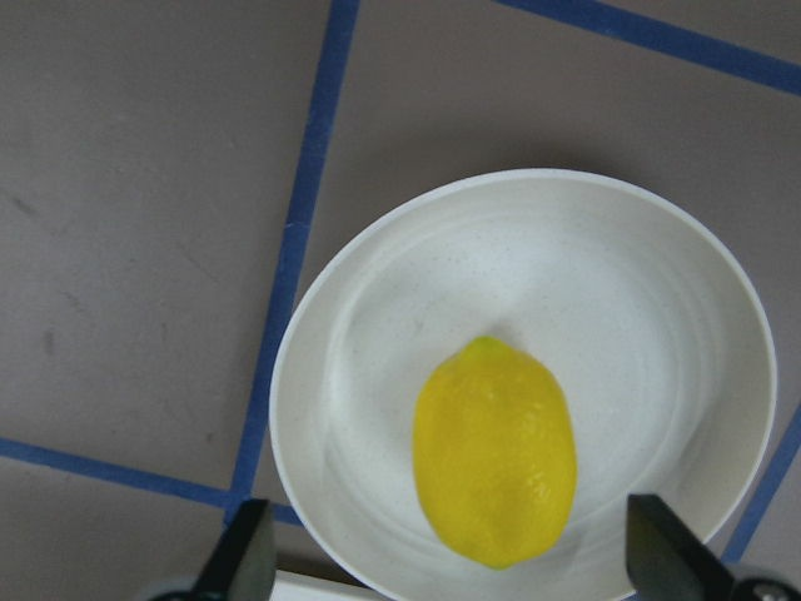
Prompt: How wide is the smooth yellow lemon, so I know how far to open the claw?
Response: 5.8 centimeters or so.

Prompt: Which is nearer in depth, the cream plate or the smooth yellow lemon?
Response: The smooth yellow lemon is the nearer one.

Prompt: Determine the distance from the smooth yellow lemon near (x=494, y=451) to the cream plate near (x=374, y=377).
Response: About 7.3 centimeters.

